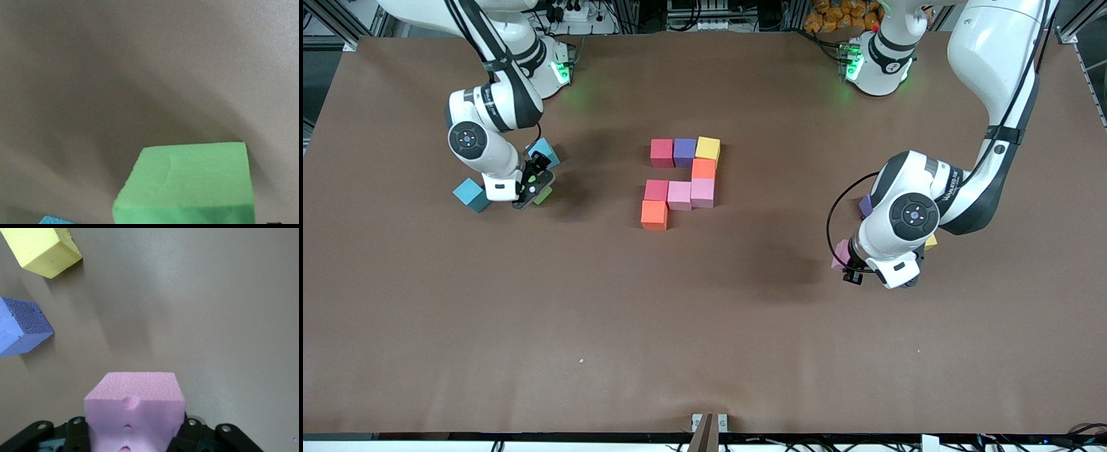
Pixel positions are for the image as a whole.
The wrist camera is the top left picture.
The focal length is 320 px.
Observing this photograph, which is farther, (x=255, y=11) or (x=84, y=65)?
(x=84, y=65)

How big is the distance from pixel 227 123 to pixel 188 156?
2.8cm

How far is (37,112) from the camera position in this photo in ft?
0.639

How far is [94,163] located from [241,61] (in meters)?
0.104

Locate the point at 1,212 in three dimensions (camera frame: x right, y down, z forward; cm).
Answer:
(-9.6, 6.6, 22.6)

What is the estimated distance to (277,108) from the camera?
163 mm

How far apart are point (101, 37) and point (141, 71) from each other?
27 millimetres

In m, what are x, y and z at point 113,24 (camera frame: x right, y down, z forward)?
(-0.018, -0.045, 0.168)

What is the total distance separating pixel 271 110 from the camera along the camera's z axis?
16.4 centimetres

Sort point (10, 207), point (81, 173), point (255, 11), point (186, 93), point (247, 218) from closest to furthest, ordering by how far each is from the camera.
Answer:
1. point (247, 218)
2. point (255, 11)
3. point (186, 93)
4. point (81, 173)
5. point (10, 207)

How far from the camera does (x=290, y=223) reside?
0.183 m

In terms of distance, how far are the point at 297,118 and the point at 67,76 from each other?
4.95 inches

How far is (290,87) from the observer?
15.8 centimetres

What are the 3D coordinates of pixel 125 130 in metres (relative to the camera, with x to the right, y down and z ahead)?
(-0.013, 0.011, 0.186)

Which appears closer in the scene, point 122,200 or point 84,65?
point 122,200

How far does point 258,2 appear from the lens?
14.9 cm

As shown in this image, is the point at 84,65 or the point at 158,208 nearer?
the point at 158,208

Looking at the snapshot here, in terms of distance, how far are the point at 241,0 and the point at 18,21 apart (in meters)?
0.117

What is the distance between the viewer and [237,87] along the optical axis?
164mm

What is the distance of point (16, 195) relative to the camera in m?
0.218

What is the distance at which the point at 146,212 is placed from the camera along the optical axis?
0.415 ft

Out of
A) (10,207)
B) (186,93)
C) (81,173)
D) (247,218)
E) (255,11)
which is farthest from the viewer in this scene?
(10,207)

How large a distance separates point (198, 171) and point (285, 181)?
2.44 inches
